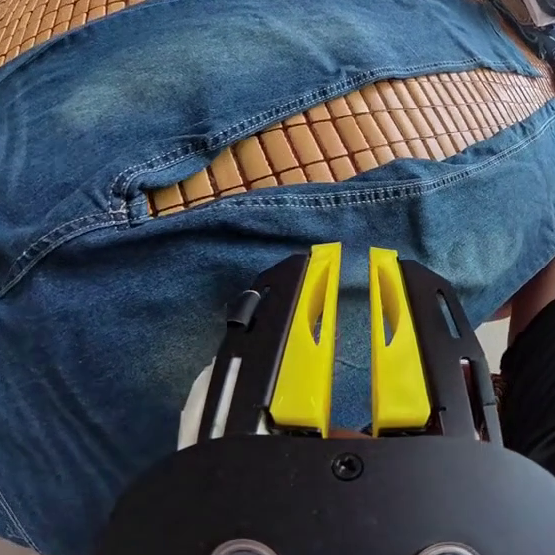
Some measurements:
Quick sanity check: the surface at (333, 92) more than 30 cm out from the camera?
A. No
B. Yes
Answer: A
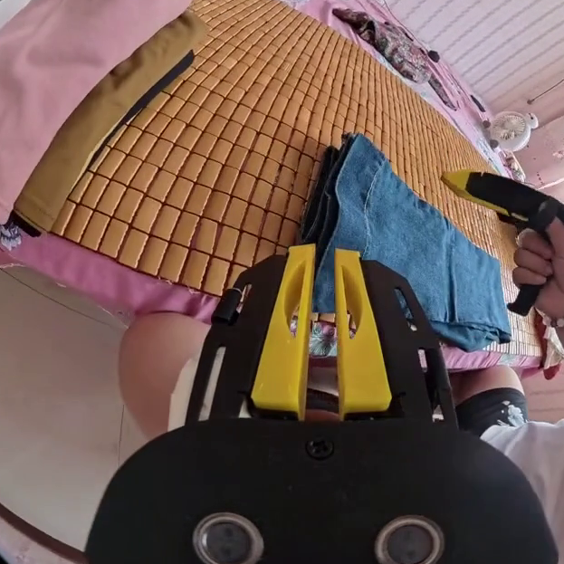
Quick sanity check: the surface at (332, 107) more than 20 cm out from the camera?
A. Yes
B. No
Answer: A
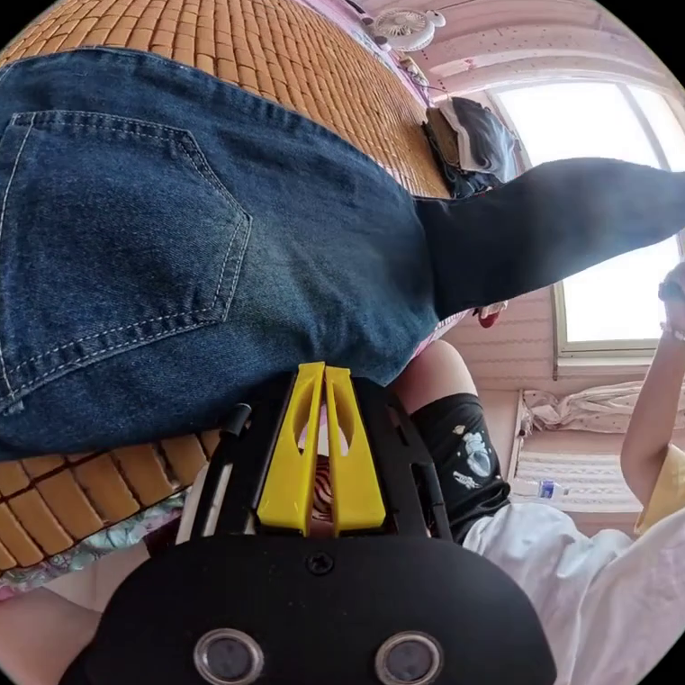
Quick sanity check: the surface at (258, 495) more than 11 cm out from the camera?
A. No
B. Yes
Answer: A
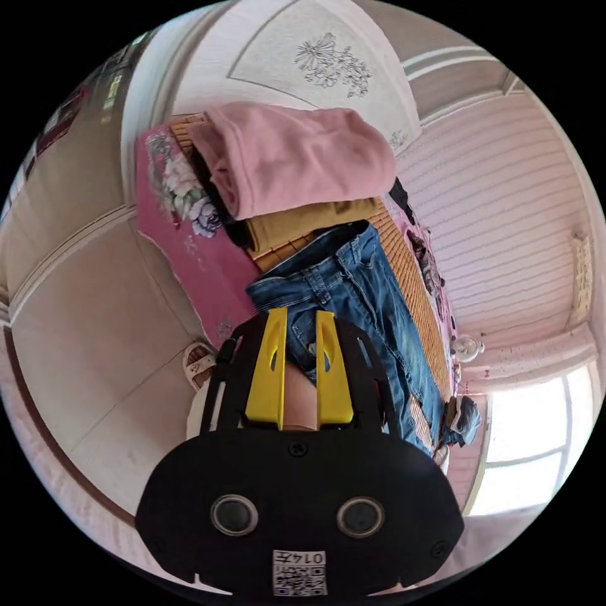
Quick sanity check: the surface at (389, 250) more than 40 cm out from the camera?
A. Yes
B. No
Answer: A
